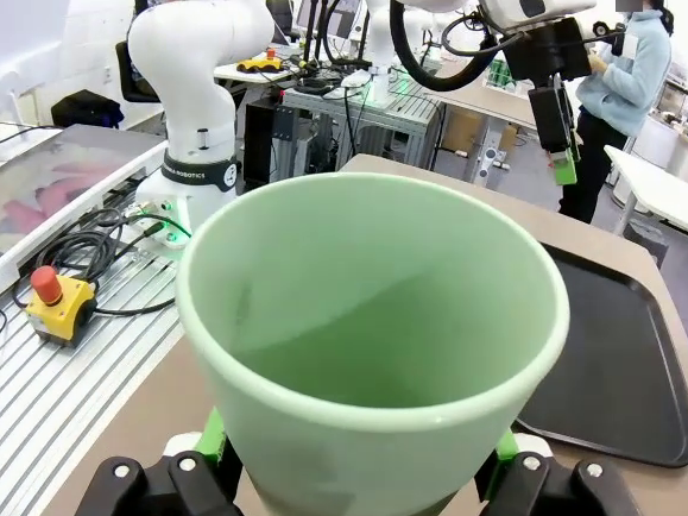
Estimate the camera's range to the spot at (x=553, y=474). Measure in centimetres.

8.4

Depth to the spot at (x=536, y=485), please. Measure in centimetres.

7.8

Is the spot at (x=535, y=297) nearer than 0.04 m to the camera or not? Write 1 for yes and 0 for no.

0

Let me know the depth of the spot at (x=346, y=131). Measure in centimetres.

163.8

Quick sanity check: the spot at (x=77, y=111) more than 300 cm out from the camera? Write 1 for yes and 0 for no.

0

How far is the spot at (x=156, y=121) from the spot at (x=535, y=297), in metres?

3.467

